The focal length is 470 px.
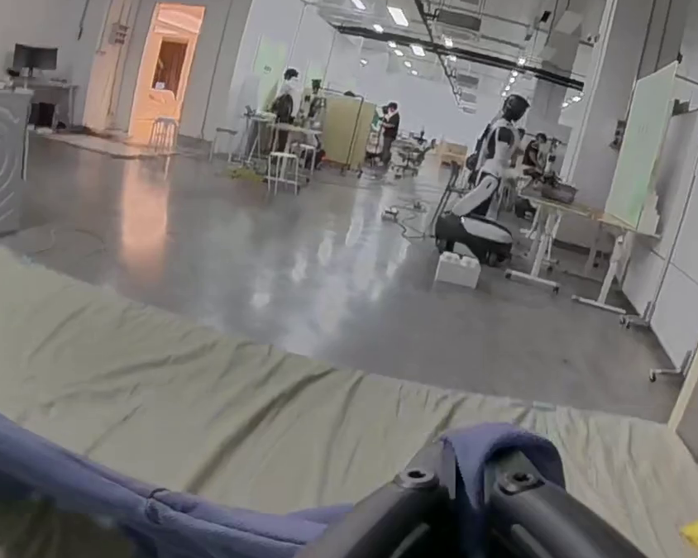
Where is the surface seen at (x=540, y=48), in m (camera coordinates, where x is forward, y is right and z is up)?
(6.314, 2.848, 3.646)

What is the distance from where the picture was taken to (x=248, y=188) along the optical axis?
5.370 meters

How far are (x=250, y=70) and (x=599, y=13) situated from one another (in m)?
5.391

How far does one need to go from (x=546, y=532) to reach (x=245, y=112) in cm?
760.1

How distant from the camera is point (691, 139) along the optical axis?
277.2 centimetres

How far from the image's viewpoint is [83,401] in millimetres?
724

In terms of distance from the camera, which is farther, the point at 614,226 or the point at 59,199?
the point at 59,199

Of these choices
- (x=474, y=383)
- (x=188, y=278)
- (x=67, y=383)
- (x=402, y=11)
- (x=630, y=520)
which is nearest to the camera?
(x=630, y=520)

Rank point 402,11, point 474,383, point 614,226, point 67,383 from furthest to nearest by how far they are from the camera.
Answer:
point 402,11, point 614,226, point 474,383, point 67,383

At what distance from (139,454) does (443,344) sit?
200.9cm

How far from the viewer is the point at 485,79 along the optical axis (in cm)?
647.1

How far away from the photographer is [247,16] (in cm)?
637.7

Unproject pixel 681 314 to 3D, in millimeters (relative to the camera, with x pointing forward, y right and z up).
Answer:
(2406, 2044, -256)

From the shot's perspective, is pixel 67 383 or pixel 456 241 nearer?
pixel 67 383

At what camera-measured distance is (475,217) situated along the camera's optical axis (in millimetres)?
4110

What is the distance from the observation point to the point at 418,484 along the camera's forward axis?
0.291 feet

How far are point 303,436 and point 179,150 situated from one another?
271.41 inches

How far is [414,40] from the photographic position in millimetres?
6576

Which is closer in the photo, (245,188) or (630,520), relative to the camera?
(630,520)

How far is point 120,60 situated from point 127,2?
966 mm

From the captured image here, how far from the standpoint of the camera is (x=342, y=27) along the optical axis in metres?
6.862

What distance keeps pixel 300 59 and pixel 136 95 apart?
2763mm

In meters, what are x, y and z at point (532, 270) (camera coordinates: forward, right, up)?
(3.989, 1.634, 0.066)
